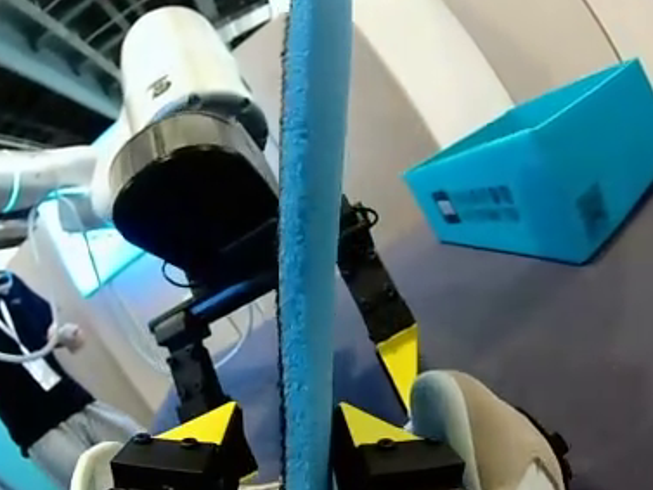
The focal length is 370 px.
From this vantage point, how far off is the point at x=546, y=132 (meters)? A rough figure will do.
0.3

From the camera's viewpoint, is the point at x=388, y=267 closer in than the point at x=560, y=54?
yes

How much distance separates the camera from the point at x=378, y=135 (meters)? A rough figure will do.
1.7

The point at x=388, y=267 from the point at x=255, y=7, distance (meters)? A rough figure will do.
6.3

What's the range from the camera to the point at x=255, y=7 (meters)? A rough figure will do.
5.3

